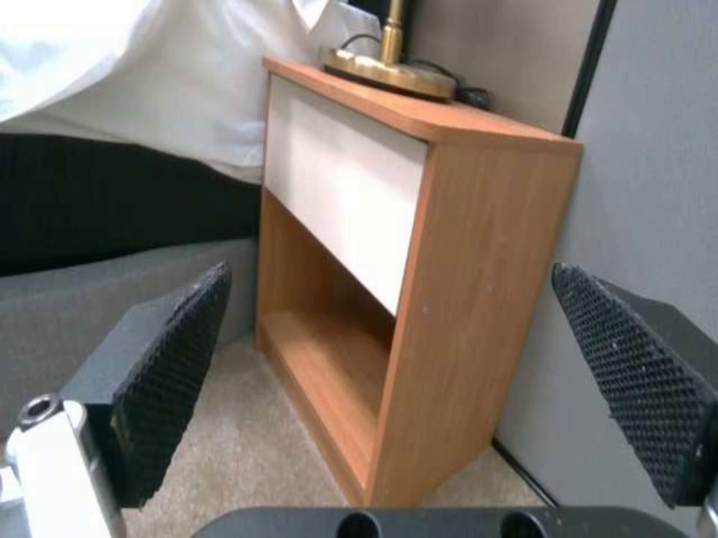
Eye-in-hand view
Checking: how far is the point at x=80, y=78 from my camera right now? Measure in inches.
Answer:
13.3 in.
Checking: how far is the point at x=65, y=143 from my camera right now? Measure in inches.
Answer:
16.6 in.
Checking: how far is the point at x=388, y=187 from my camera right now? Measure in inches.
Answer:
14.4 in.
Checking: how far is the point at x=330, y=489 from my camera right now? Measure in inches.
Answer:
21.3 in.
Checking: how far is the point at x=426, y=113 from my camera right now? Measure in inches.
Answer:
13.8 in.
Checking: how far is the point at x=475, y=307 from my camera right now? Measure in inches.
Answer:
16.8 in.
